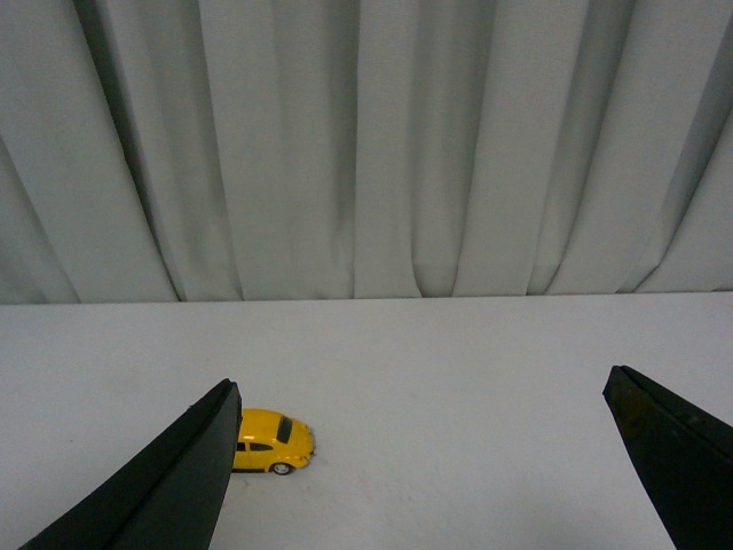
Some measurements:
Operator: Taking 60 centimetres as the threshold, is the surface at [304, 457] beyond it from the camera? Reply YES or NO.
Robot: NO
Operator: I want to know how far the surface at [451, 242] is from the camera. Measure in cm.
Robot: 55.1
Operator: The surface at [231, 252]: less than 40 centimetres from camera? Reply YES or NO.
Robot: NO
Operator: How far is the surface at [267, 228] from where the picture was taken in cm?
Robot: 52.2
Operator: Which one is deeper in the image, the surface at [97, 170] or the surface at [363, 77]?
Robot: surface at [97, 170]
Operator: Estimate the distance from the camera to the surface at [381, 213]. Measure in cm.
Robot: 51.0
